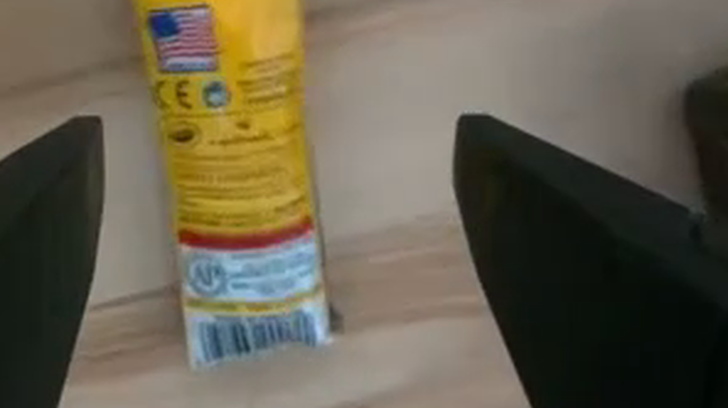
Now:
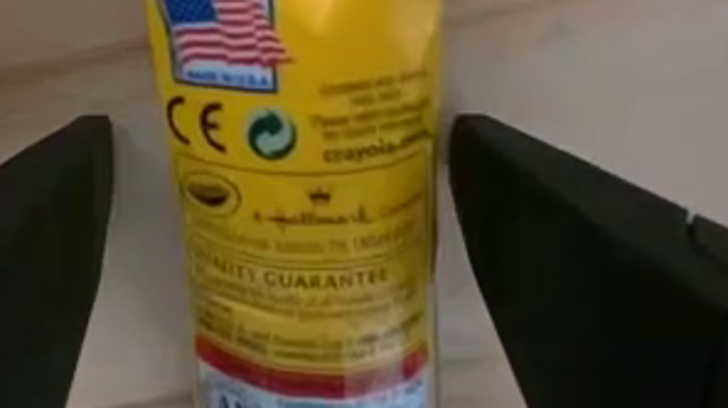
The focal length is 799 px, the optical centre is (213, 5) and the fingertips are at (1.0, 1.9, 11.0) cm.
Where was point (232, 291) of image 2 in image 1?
[198, 192]
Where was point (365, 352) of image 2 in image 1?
[277, 218]
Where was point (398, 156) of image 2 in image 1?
[285, 101]
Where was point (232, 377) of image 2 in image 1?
[202, 248]
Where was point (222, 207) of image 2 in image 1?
[190, 141]
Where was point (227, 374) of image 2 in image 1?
[199, 248]
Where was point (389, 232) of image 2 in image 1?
[283, 144]
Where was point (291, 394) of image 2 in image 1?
[237, 249]
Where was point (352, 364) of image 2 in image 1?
[271, 226]
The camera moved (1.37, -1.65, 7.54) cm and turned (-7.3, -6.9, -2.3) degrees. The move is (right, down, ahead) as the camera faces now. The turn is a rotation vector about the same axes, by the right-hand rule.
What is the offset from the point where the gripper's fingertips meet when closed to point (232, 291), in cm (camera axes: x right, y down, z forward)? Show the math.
Same point in image 1: (198, 192)
Lens distortion: small
With the camera's turn undone = (198, 192) rotated by (7.3, 6.9, 2.3) degrees = (289, 89)
Shift in y = 89 - 291 = -202 px
Pixels from centre = 89 - 5 = 84 px
Depth = (focal length × move down - pixels from centre × move ahead) / shift = (799 × (-1.65) - 84 × 7.54) / (-202) = (-1318.35 - 633.36) / (-202) = -1951.71 / (-202) = 9.7 cm
Right of the camera = (x - centre x) × depth / focal length = (232 - 213) × 9.7 / 799 = 0.2 cm
Down from the camera = (y - centre y) × depth / focal length = (291 - 5) × 9.7 / 799 = 3.5 cm
From the fingertips = (right, down, depth) - fingertips = (0.2, 3.5, 9.7) - (1.0, 1.9, 11.0) = (-0.8, 1.6, -1.3) cm
Between the fingers? maybe
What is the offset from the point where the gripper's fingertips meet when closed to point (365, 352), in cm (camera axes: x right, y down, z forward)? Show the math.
Same point in image 1: (277, 218)
Lens distortion: small
With the camera's turn undone = (277, 218) rotated by (7.3, 6.9, 2.3) degrees = (366, 119)
Shift in y = 119 - 352 = -233 px
Pixels from centre = 119 - 5 = 114 px
Depth = (focal length × move down - pixels from centre × move ahead) / shift = (799 × (-1.65) - 114 × 7.54) / (-233) = (-1318.35 - 859.56) / (-233) = -2177.91 / (-233) = 9.3 cm
Right of the camera = (x - centre x) × depth / focal length = (365 - 213) × 9.3 / 799 = 1.8 cm
Down from the camera = (y - centre y) × depth / focal length = (352 - 5) × 9.3 / 799 = 4.0 cm
From the fingertips = (right, down, depth) - fingertips = (1.8, 4.0, 9.3) - (1.0, 1.9, 11.0) = (0.8, 2.1, -1.7) cm
Between the fingers? maybe
